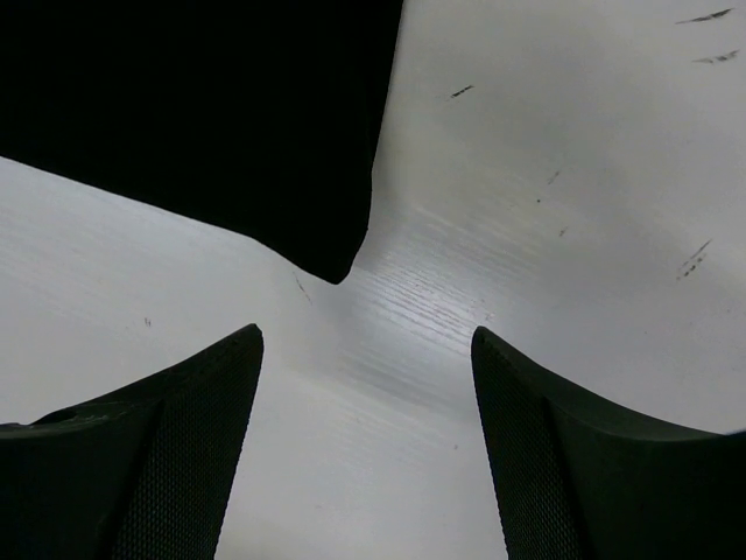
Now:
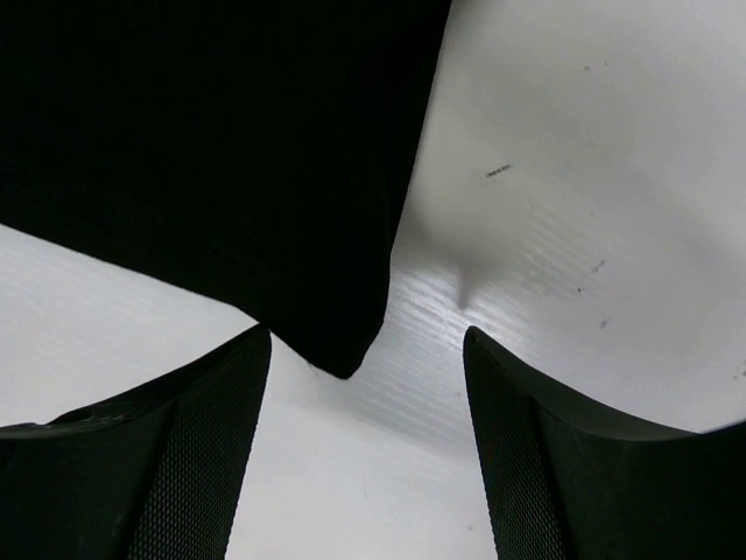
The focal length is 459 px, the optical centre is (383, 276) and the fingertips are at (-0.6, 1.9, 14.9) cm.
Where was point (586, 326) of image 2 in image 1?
[547, 235]
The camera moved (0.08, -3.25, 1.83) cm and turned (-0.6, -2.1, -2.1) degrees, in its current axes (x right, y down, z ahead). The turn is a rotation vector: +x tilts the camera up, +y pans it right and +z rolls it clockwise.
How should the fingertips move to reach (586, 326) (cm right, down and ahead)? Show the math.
Same point in image 1: (547, 235)
Lens distortion: small
Corrected for the turn = (547, 235) rotated by (0.6, 2.1, 2.1) degrees = (568, 236)
Parallax in y = 236 - 326 = -90 px
Pixels from centre = 236 - 276 = -40 px
Depth = (focal length * move down - pixels from centre * move ahead) / parallax = (459 * (-3.25) - (-40) * 1.83) / (-90) = (-1491.75 - (-73.2)) / (-90) = -1418.55 / (-90) = 15.8 cm
Right of the camera = (x - centre x) * depth / focal length = (586 - 383) * 15.8 / 459 = 7.0 cm
Down from the camera = (y - centre y) * depth / focal length = (326 - 276) * 15.8 / 459 = 1.7 cm
From the fingertips = (right, down, depth) - fingertips = (7.0, 1.7, 15.8) - (-0.6, 1.9, 14.9) = (7.6, -0.2, 0.9) cm
Between the fingers? no
